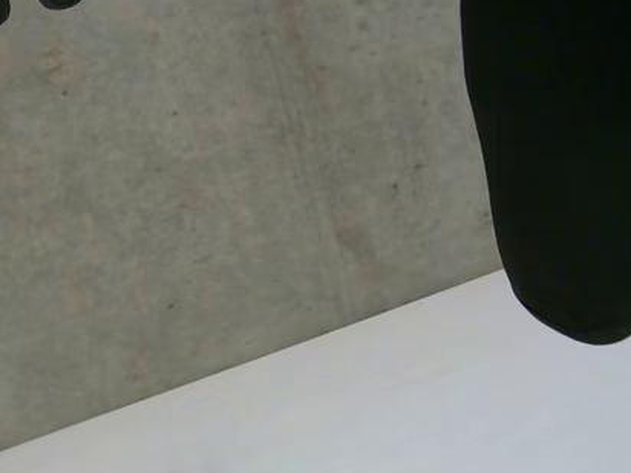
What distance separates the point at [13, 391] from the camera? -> 26.8 inches
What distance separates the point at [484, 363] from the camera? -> 25.9 inches
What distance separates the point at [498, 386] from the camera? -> 24.5 inches
